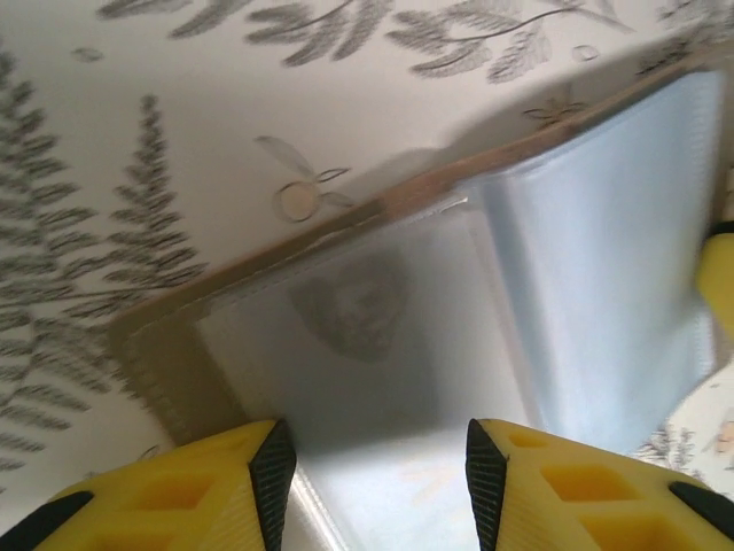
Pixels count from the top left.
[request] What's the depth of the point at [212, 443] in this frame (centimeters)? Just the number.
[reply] 7.8
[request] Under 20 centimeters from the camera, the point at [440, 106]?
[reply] yes
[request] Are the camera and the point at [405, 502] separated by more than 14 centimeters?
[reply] no
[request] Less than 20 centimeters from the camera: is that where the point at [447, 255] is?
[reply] yes
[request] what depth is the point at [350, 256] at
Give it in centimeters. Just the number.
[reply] 9.2
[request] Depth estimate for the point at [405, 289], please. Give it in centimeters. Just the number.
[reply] 9.7
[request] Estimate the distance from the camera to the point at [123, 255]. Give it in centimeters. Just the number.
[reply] 7.9
